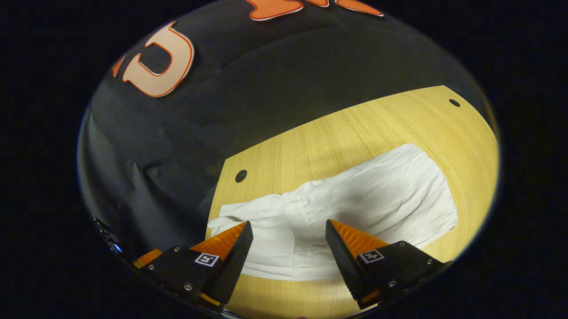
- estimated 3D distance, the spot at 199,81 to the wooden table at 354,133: 46 cm
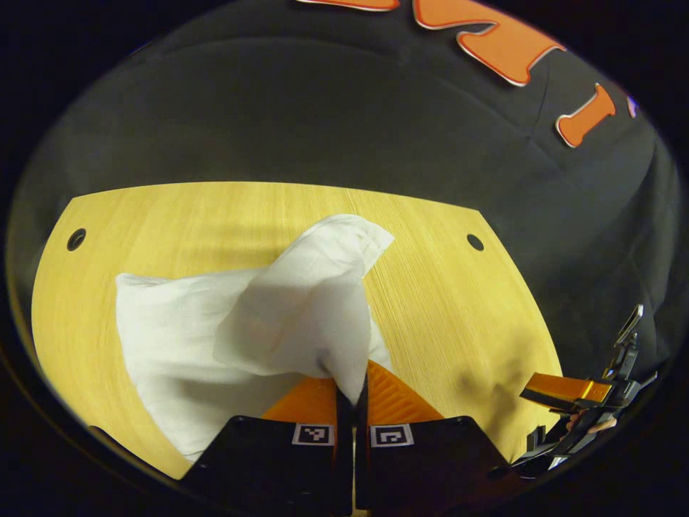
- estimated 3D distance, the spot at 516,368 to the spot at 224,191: 62 cm
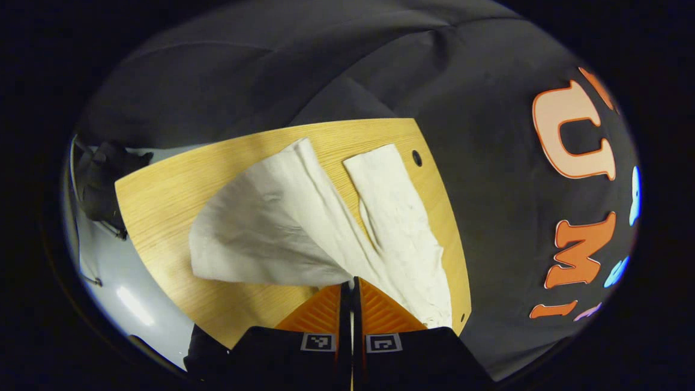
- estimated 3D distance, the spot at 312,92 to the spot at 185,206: 63 cm
